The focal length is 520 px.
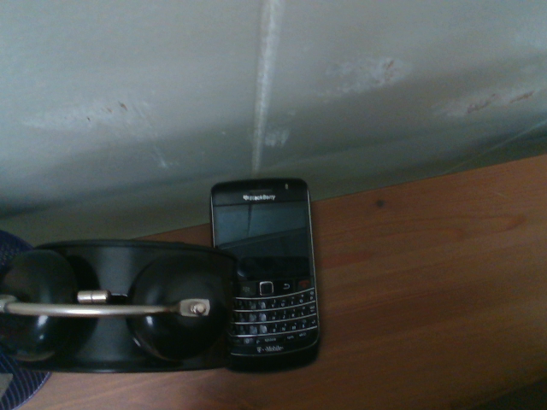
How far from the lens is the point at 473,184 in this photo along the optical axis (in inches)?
12.93

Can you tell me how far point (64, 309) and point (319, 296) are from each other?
0.526 feet

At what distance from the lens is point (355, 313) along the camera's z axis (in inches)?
12.30

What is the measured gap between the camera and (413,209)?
0.32m

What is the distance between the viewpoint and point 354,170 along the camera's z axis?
0.41 meters

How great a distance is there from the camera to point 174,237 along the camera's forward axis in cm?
31.6

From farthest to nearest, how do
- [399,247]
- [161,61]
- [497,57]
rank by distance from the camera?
[399,247] > [497,57] > [161,61]

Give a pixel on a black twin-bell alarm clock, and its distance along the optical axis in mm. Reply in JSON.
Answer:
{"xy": [115, 308], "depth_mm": 195}

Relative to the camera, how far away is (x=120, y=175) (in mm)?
283

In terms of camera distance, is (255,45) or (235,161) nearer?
(255,45)

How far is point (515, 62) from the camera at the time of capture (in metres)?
0.24

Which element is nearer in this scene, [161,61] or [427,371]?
[161,61]

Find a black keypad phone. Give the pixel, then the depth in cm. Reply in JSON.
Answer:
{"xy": [262, 272], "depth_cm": 30.4}

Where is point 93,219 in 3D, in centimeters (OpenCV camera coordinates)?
(-13.2, 1.4, 38.0)

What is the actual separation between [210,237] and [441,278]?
0.470 ft

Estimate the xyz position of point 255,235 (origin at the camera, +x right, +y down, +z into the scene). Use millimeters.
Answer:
(-12, 21, 309)

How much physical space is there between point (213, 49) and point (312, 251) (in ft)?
0.56

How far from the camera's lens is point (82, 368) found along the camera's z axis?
21.8cm

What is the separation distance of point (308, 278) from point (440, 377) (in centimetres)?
9.9
